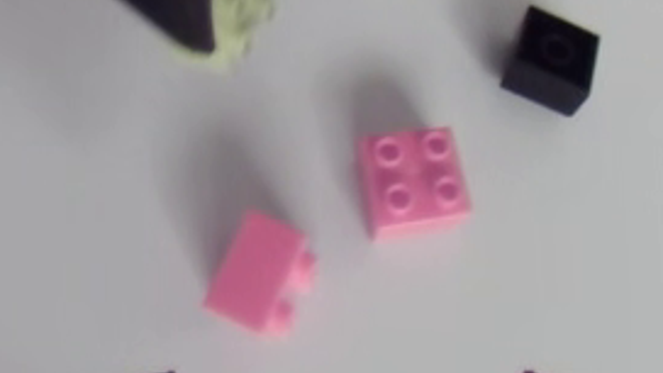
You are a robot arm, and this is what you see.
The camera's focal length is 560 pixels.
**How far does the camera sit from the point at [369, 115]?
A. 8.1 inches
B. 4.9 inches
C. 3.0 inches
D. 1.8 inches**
A

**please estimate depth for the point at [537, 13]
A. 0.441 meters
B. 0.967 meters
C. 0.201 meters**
C

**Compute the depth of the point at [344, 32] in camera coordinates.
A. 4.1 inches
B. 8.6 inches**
B

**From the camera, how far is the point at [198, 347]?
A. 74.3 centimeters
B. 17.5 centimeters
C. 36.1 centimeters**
B

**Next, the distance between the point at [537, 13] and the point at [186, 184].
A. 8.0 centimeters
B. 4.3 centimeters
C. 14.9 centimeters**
C

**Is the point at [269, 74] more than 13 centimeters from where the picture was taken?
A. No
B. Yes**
B

